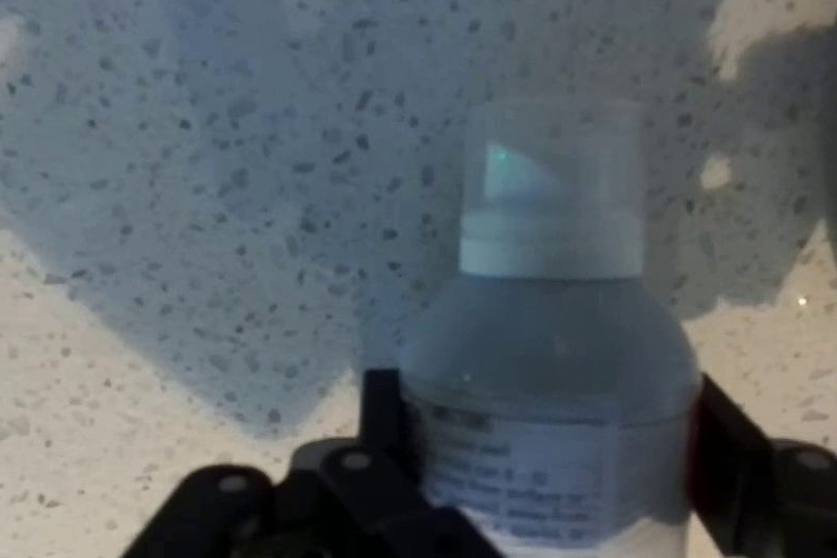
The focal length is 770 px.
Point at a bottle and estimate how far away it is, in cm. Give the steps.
Pixel: (549, 363)
Edges: (412, 339), (688, 342)
Span in the image = sqrt((688 - 412)**2 + (342 - 339)**2) = 276 px
Real span ~ 4.9 cm
Depth = focal length * real span / span in the image = 770 * 4.9 / 276 = 13.7 cm
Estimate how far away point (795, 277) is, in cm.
18.9
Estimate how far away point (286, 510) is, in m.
0.12
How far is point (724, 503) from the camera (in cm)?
13.7
